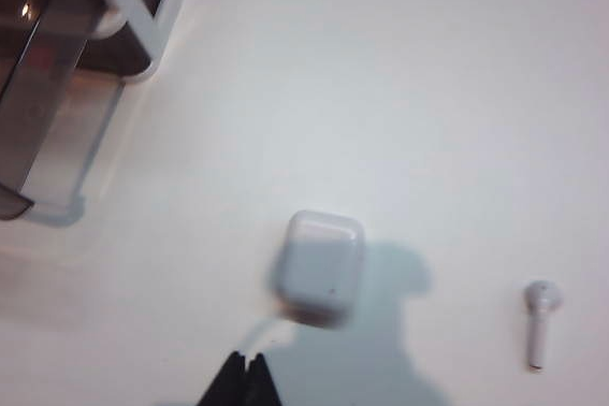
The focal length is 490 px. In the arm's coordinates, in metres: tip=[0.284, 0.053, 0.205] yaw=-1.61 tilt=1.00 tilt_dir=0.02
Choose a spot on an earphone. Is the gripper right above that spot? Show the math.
Earphone: at (538, 324)
Where the gripper would land: (308, 402)
Offset right in the picture ~ 0.121 m
Offset up in the picture ~ 0.040 m
Picture right, in the arm's axes = (cos(yaw), sin(yaw)) = (cos(-1.61), sin(-1.61)) = (-0.039, -0.999)
Picture up, in the arm's axes = (-sin(yaw), cos(yaw)) = (0.999, -0.039)
Move = offset right * picture right + offset up * picture up = 0.121 * (-0.039, -0.999) + 0.040 * (0.999, -0.039) = (0.035, -0.122) m
Target = tip + move = (0.284, 0.053) + (0.035, -0.122) = (0.319, -0.069) m
Length of the move = sqrt(0.035**2 + (-0.122)**2) = 0.127 m
Lined up (within 0.02 m)? 0.127 >= 0.02, so no
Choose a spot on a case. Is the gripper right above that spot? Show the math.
Case: at (319, 263)
Where the gripper would land: (308, 402)
Offset right in the picture ~ 0.006 m
Offset up in the picture ~ 0.066 m
Picture right, in the arm's axes = (cos(yaw), sin(yaw)) = (cos(-1.61), sin(-1.61)) = (-0.039, -0.999)
Picture up, in the arm's axes = (-sin(yaw), cos(yaw)) = (0.999, -0.039)
Move = offset right * picture right + offset up * picture up = 0.006 * (-0.039, -0.999) + 0.066 * (0.999, -0.039) = (0.066, -0.009) m
Target = tip + move = (0.284, 0.053) + (0.066, -0.009) = (0.350, 0.044) m
Length of the move = sqrt(0.066**2 + (-0.009)**2) = 0.067 m
Lined up (within 0.02 m)? 0.067 >= 0.02, so no
